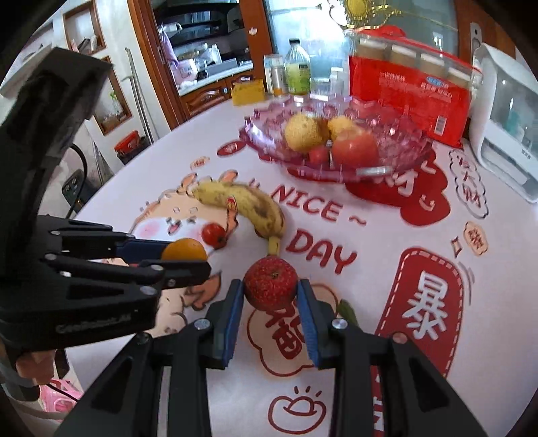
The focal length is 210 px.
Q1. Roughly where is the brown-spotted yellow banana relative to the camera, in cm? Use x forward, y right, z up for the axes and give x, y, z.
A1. (21.3, -2.3, 2.5)

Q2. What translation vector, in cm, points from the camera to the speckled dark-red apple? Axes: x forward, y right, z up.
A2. (11.1, 0.1, -2.9)

